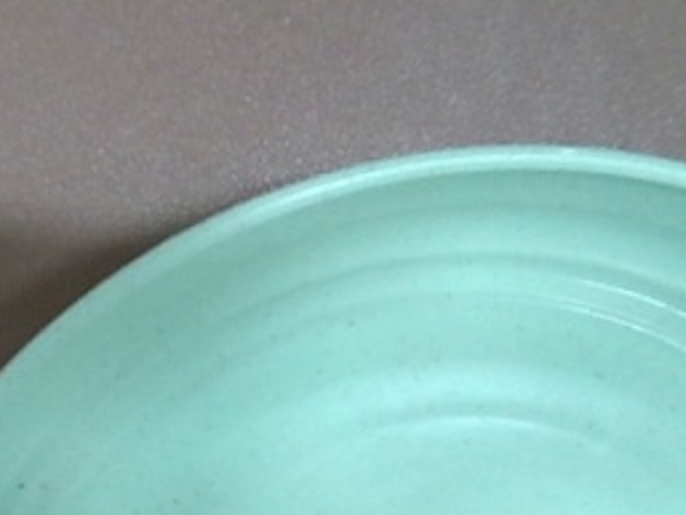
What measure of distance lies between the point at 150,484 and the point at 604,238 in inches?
3.01

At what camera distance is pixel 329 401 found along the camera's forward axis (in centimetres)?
16.0

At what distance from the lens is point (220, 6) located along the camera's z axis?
0.163 metres

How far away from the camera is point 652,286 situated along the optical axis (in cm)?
16.2

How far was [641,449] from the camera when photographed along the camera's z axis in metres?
0.170

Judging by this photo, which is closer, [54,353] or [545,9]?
[54,353]

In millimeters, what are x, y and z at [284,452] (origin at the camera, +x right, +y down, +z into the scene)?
(-9, 30, 159)

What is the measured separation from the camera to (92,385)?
0.491 feet

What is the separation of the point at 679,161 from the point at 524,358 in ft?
0.136

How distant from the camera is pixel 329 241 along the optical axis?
15.4 cm

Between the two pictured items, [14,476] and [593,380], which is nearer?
[14,476]

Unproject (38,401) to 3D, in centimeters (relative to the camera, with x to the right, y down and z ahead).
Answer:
(-4.5, 2.1, 14.8)

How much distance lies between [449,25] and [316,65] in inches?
0.86

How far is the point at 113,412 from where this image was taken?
0.152 m

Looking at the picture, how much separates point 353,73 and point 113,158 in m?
0.039

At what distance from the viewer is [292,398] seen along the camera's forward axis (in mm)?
159

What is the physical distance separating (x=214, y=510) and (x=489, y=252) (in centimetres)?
5.7

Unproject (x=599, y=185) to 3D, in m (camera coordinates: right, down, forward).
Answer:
(0.035, -0.009, 0.152)

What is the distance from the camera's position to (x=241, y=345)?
15.5 cm
